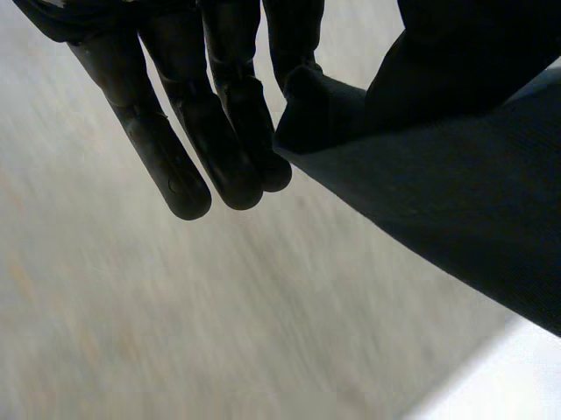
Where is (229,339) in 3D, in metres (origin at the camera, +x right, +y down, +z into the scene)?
(-0.093, 0.227, 0.611)

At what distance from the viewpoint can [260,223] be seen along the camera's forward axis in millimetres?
674

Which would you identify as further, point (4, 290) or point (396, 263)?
point (396, 263)

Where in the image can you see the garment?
[455, 200]

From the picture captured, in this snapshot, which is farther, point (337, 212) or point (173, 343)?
point (337, 212)

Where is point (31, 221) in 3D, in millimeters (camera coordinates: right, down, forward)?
(-433, 15, 590)

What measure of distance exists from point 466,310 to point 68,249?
2.572ft

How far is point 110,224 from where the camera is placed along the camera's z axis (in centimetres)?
61.6

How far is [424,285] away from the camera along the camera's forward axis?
71.5 cm

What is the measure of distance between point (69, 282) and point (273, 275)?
354 mm

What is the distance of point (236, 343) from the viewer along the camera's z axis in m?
0.61

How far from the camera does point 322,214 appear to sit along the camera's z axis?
706 millimetres

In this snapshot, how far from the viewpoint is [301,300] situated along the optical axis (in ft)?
2.15

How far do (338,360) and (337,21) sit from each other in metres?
0.77

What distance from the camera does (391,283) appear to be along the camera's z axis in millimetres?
701

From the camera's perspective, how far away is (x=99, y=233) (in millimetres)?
608

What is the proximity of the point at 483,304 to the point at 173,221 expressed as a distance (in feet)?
2.19
